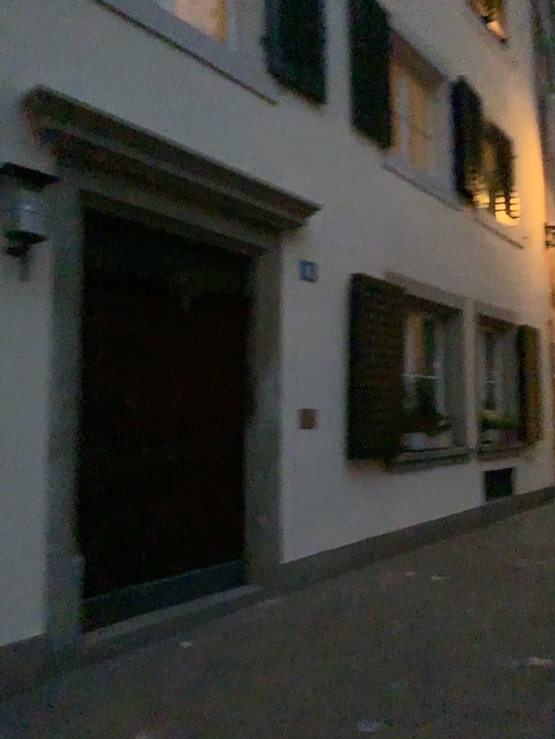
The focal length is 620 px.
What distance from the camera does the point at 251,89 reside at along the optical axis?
4250 mm

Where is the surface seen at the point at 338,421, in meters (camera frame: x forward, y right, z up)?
(4.73, 0.48, -0.46)

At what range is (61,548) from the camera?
3.04 m

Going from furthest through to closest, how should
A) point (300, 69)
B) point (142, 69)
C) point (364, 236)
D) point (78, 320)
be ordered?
point (364, 236) → point (300, 69) → point (142, 69) → point (78, 320)

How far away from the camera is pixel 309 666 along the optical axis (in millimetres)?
3137

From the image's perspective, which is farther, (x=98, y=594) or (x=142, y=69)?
(x=142, y=69)

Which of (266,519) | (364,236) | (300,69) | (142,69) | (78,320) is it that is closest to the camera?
(78,320)

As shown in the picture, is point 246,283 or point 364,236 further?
point 364,236

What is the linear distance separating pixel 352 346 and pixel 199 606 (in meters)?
2.22

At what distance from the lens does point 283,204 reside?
429 centimetres

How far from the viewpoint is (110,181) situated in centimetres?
330

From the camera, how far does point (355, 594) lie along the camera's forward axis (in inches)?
168

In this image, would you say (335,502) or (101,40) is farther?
(335,502)

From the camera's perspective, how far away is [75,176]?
3.15 meters

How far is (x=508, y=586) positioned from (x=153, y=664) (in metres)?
2.75

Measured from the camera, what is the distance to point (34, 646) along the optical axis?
114 inches

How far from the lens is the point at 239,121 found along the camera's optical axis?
417 cm

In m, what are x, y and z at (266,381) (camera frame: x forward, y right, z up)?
(4.32, -0.07, -0.14)

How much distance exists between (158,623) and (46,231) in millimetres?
2251

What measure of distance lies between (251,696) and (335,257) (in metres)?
3.07

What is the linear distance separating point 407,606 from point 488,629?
556 mm

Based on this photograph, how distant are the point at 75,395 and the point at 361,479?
2.57 metres

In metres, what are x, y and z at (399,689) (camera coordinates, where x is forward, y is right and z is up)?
(2.92, 0.58, -1.56)
